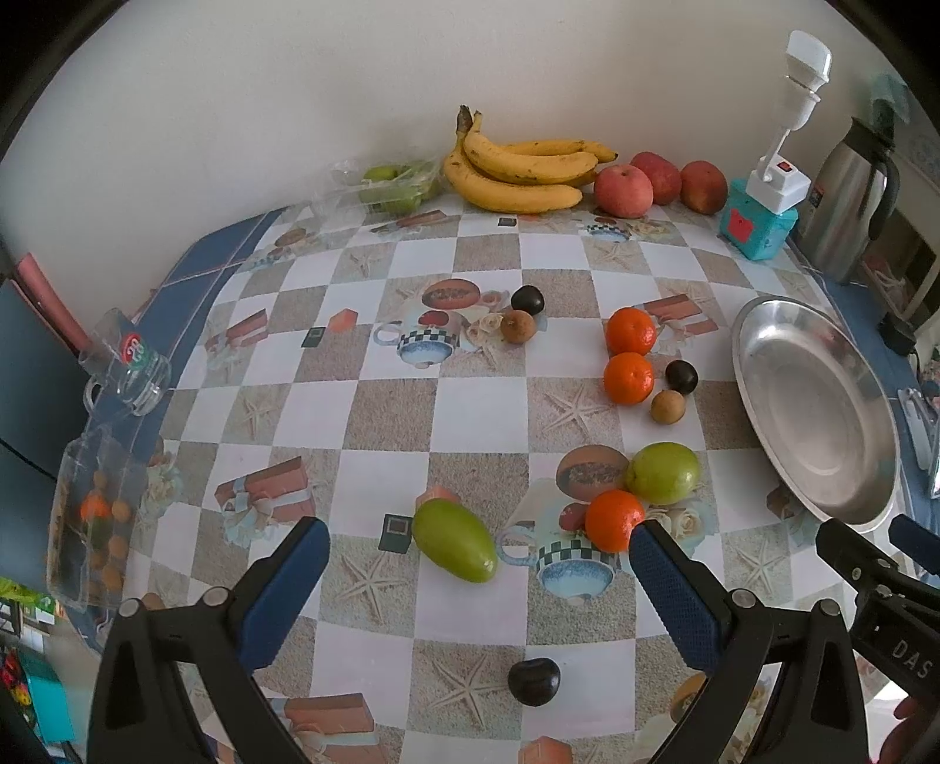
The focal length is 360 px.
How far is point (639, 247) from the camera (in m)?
0.336
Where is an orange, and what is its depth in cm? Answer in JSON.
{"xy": [615, 513], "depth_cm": 18.4}
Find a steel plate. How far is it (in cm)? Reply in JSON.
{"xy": [775, 357], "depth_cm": 25.5}
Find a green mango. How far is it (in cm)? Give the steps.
Pixel: (448, 532)
Endpoints: (415, 512), (496, 566)
Span in pixels = sqrt((496 - 415)^2 + (566 - 512)^2) = 97 px
Real span: about 5.4 cm
Depth = focal length * real span / span in pixels = 360 * 5.4 / 97 = 20.0 cm
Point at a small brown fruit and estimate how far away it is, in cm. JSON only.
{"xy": [517, 327], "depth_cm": 26.7}
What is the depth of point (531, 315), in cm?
29.5
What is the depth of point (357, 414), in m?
0.267
